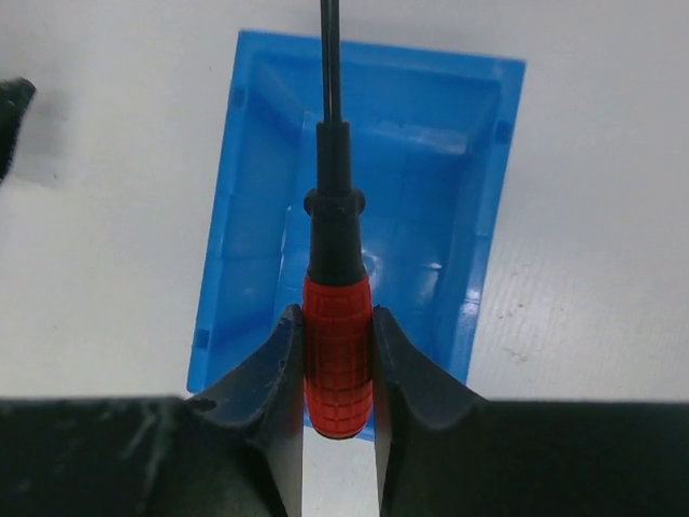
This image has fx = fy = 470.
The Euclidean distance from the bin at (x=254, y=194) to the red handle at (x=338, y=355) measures 18.6 cm.
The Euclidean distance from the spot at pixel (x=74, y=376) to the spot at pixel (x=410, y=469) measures 42.1 cm.
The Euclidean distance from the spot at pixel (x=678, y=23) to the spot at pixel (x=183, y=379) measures 45.7 cm.
